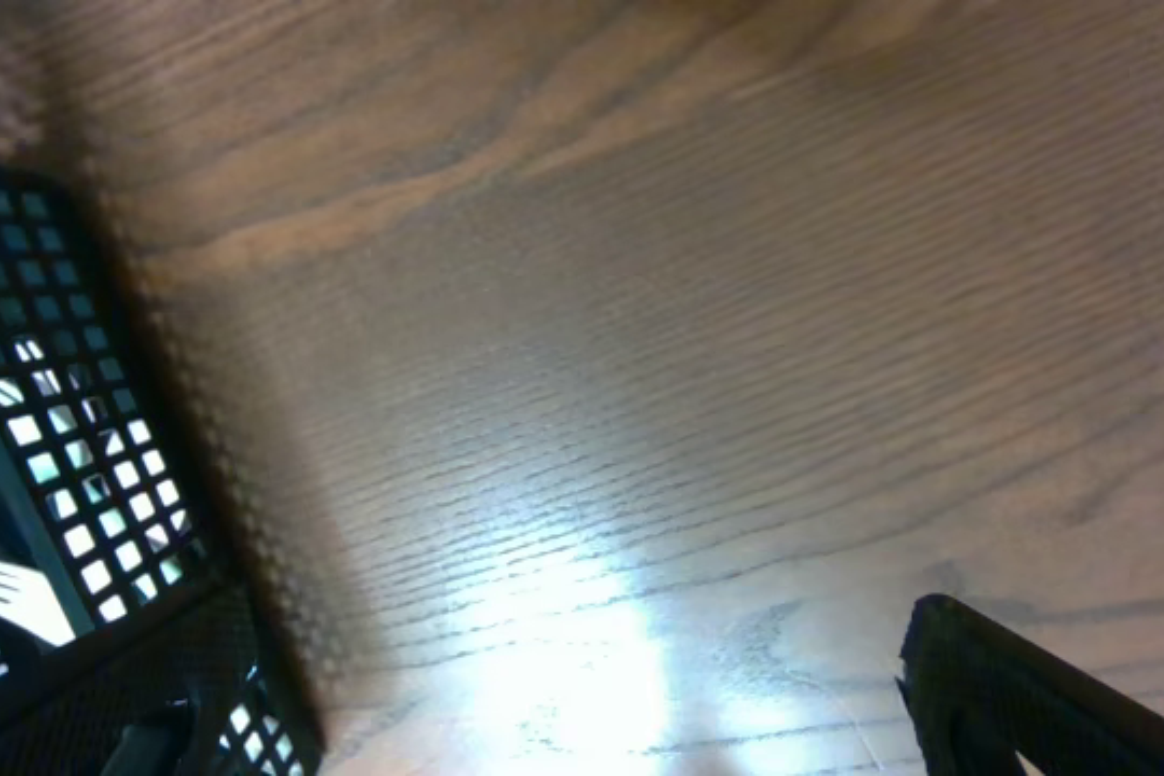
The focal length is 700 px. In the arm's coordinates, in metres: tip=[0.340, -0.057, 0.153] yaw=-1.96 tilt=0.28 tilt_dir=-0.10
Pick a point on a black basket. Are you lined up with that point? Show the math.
Black basket: pixel (44, 473)
Spot straight below the gripper: (611, 407)
Gap right in the image ≈ -0.166 m
Gap up in the image ≈ -0.010 m
Image right, in the arm's axes = (cos(yaw), sin(yaw)) = (cos(-1.96), sin(-1.96)) = (-0.379, -0.925)
Image up, in the arm's axes = (-sin(yaw), cos(yaw)) = (0.925, -0.379)
Move = gap right * image right + gap up * image up = -0.166 * (-0.379, -0.925) + (-0.010) * (0.925, -0.379) = (0.054, 0.157) m
Target = tip + move = (0.340, -0.057) + (0.054, 0.157) = (0.394, 0.100) m
Length of the move = sqrt(0.054^2 + 0.157^2) = 0.166 m
Lined up (within 0.02 m)? 0.166 >= 0.02, so no
